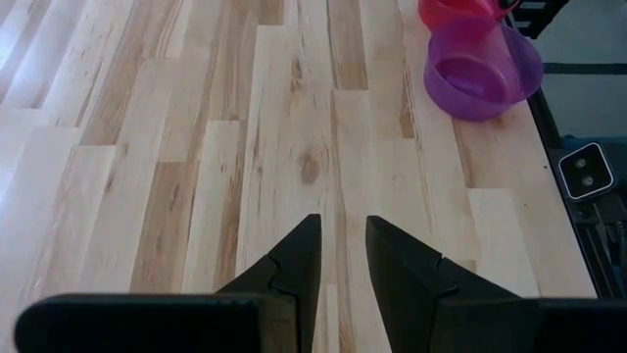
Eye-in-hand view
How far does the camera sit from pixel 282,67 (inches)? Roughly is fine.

Maybe 15 in.

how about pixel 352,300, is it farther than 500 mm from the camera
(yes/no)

no

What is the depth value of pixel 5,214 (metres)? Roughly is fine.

It's roughly 0.29 m from the lens.

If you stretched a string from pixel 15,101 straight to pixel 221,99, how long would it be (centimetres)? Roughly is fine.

It's about 22 cm.

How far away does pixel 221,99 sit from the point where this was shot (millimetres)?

354 mm or so.

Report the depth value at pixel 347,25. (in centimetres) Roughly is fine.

41 cm from the camera.

